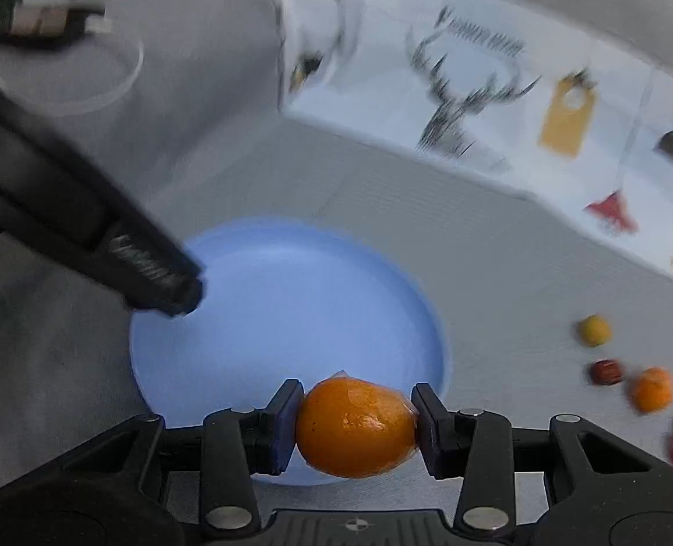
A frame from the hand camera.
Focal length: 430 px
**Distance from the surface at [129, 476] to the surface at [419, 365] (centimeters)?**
Somewhere around 23.2 centimeters.

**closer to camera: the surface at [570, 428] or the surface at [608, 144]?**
The surface at [570, 428] is in front.

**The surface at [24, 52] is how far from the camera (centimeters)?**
Maybe 22.1 centimeters.

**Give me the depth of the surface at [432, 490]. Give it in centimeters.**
22.3 centimeters or so.

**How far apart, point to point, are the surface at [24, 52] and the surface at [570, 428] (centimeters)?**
approx 36.3 centimeters

